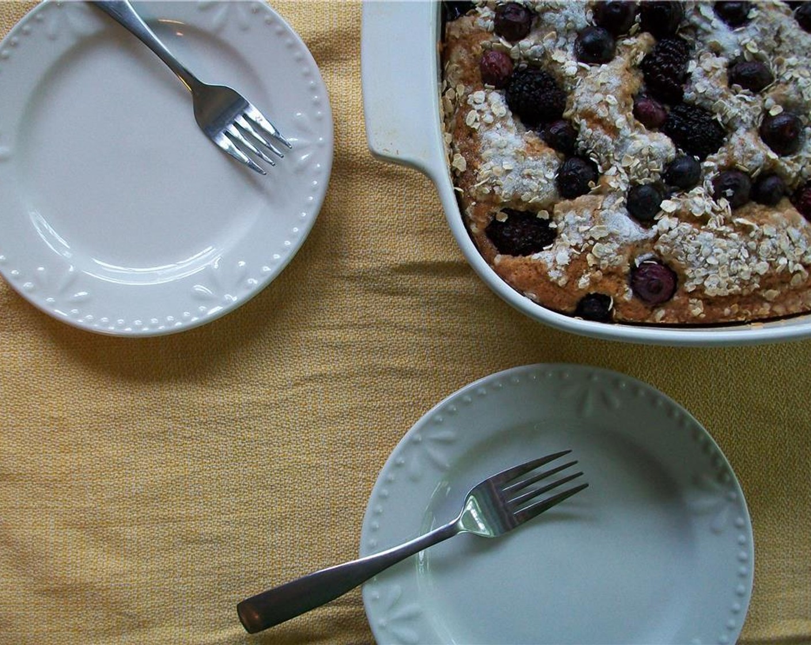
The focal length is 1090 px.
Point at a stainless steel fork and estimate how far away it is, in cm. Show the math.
Location: (475, 518)
Edge pixels: (242, 621), (580, 472)
Apparent size = √((580 − 242)² + (621 − 472)²) = 369 px
Actual size ≈ 17.8 cm
Distance = focal length × actual size ÷ apparent size = 1090 × 17.8 ÷ 369 = 52.6 cm
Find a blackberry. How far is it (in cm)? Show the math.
Location: (520, 233)
Edge pixels: (484, 231), (554, 234)
Apparent size = √((554 − 484)² + (234 − 231)²) = 70 px
Actual size ≈ 3.1 cm
Distance = focal length × actual size ÷ apparent size = 1090 × 3.1 ÷ 70 = 48.3 cm
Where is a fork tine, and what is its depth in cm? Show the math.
Location: (524, 468)
Edge pixels: (491, 481), (570, 450)
Apparent size = √((570 − 491)² + (481 − 450)²) = 85 px
Actual size ≈ 4.1 cm
Distance = focal length × actual size ÷ apparent size = 1090 × 4.1 ÷ 85 = 52.6 cm
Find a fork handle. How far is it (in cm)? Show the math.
Location: (329, 583)
Edge pixels: (240, 620), (459, 527)
Apparent size = √((459 − 240)² + (620 − 527)²) = 238 px
Actual size ≈ 11.4 cm
Distance = focal length × actual size ÷ apparent size = 1090 × 11.4 ÷ 238 = 52.2 cm
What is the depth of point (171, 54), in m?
0.543
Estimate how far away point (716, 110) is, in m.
0.478
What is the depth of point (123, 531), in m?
0.546
